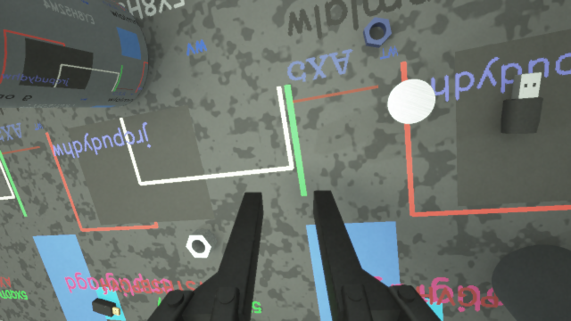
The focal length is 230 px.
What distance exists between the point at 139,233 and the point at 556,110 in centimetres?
30.0

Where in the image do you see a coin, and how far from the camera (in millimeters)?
(411, 101), 133 millimeters

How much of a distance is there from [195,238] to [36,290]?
241 millimetres

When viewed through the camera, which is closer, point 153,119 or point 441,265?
point 441,265

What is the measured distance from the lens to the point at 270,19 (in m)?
0.142

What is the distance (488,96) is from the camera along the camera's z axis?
0.126m

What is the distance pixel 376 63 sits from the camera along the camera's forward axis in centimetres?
13.5

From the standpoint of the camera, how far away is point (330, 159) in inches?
6.02

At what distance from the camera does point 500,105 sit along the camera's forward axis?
4.95 inches

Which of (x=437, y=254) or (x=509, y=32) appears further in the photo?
(x=437, y=254)

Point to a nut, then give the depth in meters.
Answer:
[198,246], 0.189 meters

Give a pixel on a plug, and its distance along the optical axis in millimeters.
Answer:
(523, 105), 115 millimeters

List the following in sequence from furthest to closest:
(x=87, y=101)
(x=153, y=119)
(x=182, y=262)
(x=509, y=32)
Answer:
(x=182, y=262) > (x=153, y=119) > (x=87, y=101) > (x=509, y=32)

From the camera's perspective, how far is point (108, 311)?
229 millimetres

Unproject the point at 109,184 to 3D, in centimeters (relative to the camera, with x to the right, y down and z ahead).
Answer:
(-15.4, 2.1, 20.0)

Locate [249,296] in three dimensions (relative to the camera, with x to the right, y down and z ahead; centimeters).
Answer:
(-1.2, 4.5, 7.6)

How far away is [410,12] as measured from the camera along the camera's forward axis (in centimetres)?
12.5

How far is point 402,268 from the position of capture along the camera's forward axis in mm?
159

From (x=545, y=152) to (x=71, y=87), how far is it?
0.857 ft

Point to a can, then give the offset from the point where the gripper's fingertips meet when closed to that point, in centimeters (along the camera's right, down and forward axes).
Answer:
(70,54), offset (-10.9, -7.6, -0.8)

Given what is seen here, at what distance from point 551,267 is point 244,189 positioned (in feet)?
0.596
